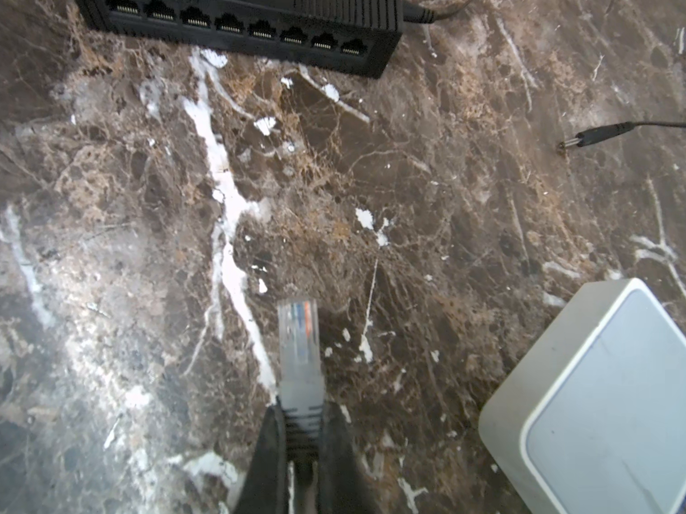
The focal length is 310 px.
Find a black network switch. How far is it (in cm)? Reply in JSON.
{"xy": [332, 23], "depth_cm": 13.7}
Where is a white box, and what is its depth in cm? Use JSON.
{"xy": [600, 422], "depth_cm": 12.4}
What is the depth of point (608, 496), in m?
0.119
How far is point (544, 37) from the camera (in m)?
0.196
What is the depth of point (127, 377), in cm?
11.4
